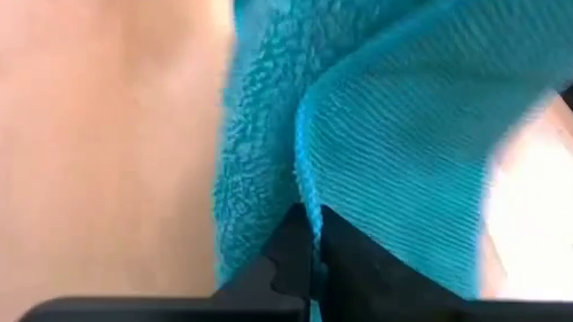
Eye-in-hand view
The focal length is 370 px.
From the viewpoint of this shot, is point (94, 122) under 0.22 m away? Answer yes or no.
Yes.
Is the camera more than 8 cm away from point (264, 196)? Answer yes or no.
Yes.
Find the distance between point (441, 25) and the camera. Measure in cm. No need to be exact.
That's 10 cm.
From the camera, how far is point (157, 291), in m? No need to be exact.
About 0.13 m.
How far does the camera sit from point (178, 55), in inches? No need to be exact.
8 in.
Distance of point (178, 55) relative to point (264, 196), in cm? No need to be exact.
~13 cm
